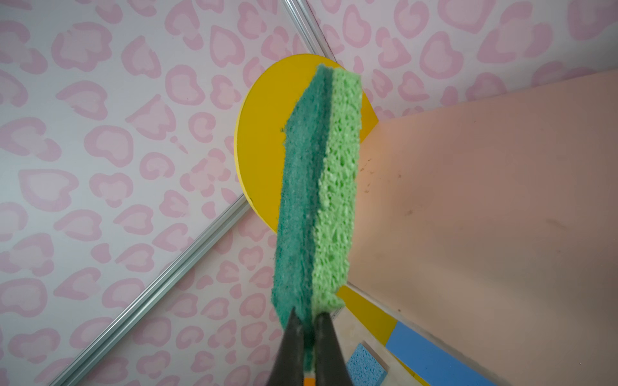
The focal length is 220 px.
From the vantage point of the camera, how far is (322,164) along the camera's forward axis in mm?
81

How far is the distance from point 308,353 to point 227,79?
0.513 metres

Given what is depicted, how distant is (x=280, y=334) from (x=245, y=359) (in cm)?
10.8

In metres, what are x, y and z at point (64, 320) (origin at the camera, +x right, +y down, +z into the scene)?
(-0.460, 0.223, 0.408)

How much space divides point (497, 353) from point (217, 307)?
581mm

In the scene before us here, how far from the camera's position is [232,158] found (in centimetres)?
50.0

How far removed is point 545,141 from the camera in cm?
13.3

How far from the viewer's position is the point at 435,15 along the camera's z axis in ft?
1.103

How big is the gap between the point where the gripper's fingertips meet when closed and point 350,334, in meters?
0.544

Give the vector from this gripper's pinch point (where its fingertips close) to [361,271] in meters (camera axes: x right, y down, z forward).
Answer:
(0.039, 0.000, 0.057)

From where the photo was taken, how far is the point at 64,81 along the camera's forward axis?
36.2cm

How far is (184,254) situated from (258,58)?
17.00 inches

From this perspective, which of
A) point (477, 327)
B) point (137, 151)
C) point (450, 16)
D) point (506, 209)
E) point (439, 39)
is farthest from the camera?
point (137, 151)

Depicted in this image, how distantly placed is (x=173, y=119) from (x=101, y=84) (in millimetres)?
114

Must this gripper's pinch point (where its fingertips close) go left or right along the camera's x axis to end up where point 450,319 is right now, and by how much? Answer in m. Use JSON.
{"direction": "right", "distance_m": 0.069}

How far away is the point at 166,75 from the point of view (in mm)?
421

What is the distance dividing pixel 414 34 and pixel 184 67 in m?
0.434

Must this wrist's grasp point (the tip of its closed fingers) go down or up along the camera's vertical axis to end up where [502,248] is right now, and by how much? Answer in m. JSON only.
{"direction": "up", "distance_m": 0.025}

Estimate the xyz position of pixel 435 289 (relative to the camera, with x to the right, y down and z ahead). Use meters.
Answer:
(0.068, 0.048, 0.115)

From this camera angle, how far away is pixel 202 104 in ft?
1.493

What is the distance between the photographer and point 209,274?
0.517m

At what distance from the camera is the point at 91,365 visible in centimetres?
40.6

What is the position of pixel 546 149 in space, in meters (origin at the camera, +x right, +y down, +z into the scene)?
(0.144, -0.025, 0.130)

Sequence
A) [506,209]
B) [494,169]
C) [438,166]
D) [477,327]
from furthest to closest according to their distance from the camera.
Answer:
[438,166] > [494,169] > [506,209] > [477,327]

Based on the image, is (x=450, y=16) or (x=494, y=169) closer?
(x=494, y=169)

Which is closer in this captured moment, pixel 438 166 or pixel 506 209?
pixel 506 209

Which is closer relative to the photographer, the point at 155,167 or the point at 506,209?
the point at 506,209
